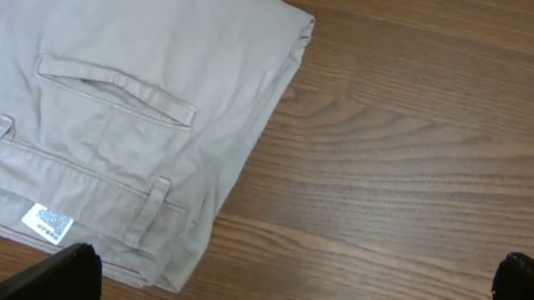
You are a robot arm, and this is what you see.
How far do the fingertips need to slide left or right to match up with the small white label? left by 20.0 centimetres
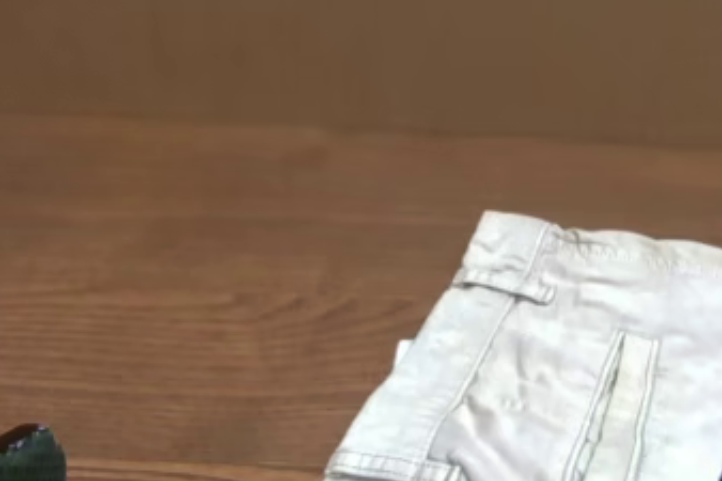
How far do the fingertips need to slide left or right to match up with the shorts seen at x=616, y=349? right by 10.4 centimetres
